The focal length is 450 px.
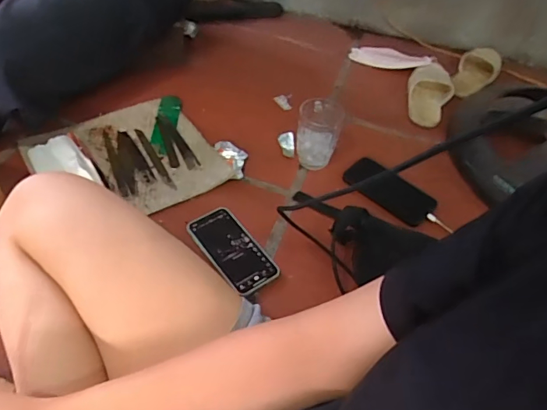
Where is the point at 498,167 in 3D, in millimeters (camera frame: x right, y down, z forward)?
(443, -74, 907)

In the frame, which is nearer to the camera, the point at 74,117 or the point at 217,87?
the point at 74,117

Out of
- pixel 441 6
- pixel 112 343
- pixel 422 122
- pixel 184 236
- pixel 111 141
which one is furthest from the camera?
pixel 441 6

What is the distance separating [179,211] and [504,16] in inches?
41.68

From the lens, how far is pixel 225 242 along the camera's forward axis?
718 mm

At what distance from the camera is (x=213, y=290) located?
0.489m

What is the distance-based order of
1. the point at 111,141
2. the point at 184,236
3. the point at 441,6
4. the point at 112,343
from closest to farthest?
the point at 112,343 → the point at 184,236 → the point at 111,141 → the point at 441,6

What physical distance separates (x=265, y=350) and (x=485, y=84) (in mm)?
1034

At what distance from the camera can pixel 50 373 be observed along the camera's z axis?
0.431m

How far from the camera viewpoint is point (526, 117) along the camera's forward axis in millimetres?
970

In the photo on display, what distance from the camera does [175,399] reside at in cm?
37.1

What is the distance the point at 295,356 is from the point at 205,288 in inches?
6.01

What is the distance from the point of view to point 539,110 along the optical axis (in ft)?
3.190

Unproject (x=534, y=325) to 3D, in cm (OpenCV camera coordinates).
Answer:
(12.3, 5.7, 21.9)

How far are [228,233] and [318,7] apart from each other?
86.5cm

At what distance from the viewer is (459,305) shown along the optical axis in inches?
9.93

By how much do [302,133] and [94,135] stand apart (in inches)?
15.73

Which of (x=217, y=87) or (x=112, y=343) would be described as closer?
(x=112, y=343)

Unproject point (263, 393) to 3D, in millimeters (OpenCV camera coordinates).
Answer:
(-8, 155, 370)

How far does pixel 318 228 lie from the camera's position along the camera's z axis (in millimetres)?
722

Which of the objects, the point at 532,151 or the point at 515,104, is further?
the point at 515,104

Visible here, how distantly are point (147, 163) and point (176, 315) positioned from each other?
436mm

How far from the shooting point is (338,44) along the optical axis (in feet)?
4.077
